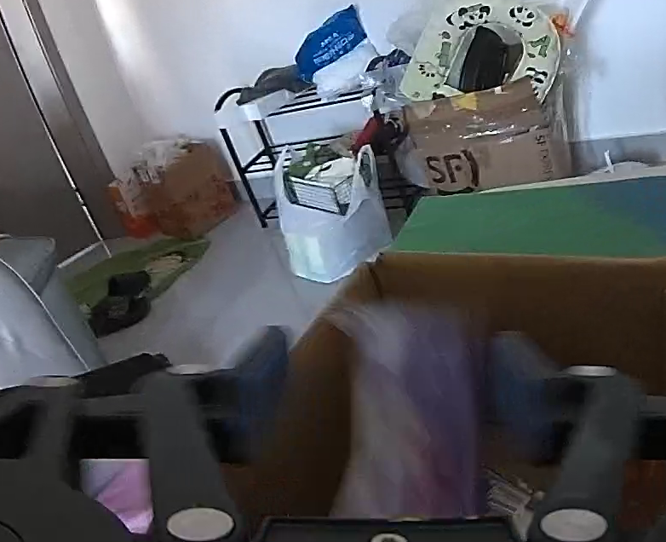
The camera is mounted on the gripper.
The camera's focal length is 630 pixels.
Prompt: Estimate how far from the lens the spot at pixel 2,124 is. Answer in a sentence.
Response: The spot at pixel 2,124 has a depth from the camera of 8ft.

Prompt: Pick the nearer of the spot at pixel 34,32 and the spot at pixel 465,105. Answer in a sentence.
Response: Out of the spot at pixel 34,32 and the spot at pixel 465,105, closest to the camera is the spot at pixel 465,105.

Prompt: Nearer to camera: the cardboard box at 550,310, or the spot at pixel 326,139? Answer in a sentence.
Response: Of the spot at pixel 326,139 and the cardboard box at 550,310, the one nearer the lens is the cardboard box at 550,310.

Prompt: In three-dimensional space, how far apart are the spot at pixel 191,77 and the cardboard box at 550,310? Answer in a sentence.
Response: The estimated distance from the cardboard box at 550,310 to the spot at pixel 191,77 is 8ft.

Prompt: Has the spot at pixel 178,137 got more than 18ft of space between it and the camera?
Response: no

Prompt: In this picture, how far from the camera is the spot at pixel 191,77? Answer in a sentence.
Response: The estimated depth of the spot at pixel 191,77 from the camera is 8ft.

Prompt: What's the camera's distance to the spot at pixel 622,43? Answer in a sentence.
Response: From the lens, the spot at pixel 622,43 is about 5ft away.

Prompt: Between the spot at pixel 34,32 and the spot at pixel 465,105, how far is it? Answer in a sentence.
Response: The 3D distance between the spot at pixel 465,105 and the spot at pixel 34,32 comes to 6ft.

